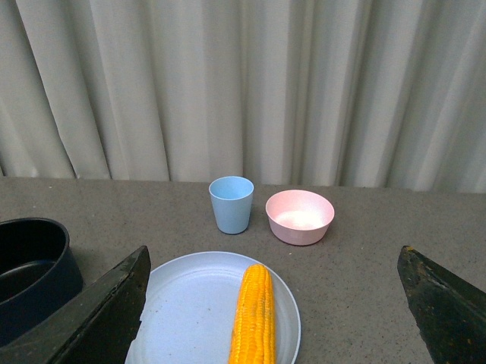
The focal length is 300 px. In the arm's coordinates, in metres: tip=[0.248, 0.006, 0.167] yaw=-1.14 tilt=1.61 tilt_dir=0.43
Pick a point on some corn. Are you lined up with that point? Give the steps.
Corn: at (254, 326)
Going straight down, the gripper lands: below the picture
Offset right in the picture ≈ -0.003 m
Offset up in the picture ≈ 0.141 m
Picture right, in the arm's axes = (cos(yaw), sin(yaw)) = (cos(-1.14), sin(-1.14)) = (0.418, -0.909)
Picture up, in the arm's axes = (-sin(yaw), cos(yaw)) = (0.909, 0.418)
Move = offset right * picture right + offset up * picture up = -0.003 * (0.418, -0.909) + 0.141 * (0.909, 0.418) = (0.127, 0.062) m
New position = tip + move = (0.248, 0.006) + (0.127, 0.062) = (0.375, 0.068) m
Distance to move = sqrt(0.127^2 + 0.062^2) = 0.141 m
Lined up (within 0.02 m)? 0.141 >= 0.02, so no
